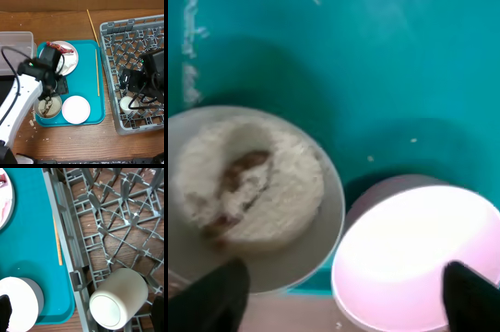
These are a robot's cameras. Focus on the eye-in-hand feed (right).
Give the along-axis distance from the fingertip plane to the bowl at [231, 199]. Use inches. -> Approx. 3.4in.
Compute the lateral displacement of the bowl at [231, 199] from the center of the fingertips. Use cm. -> About 7.1cm left.
